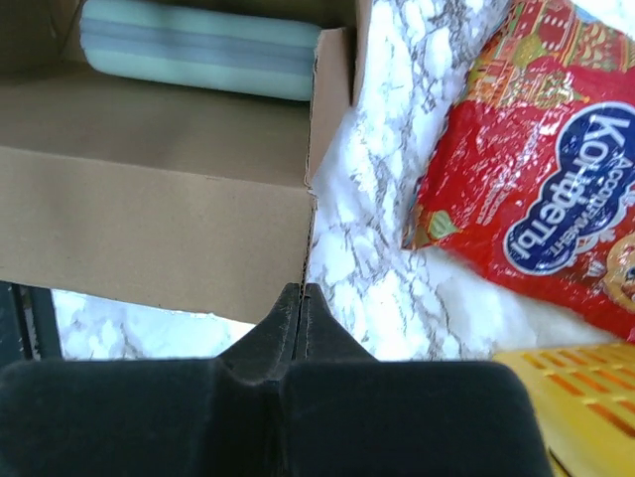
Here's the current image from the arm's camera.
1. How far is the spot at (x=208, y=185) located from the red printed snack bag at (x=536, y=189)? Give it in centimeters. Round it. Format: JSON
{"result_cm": 22}
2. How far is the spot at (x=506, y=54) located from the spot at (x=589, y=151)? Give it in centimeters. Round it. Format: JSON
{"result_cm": 9}
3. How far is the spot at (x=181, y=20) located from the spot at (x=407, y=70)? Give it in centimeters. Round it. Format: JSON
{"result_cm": 18}
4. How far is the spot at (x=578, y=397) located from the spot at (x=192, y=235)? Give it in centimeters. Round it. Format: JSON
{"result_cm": 23}
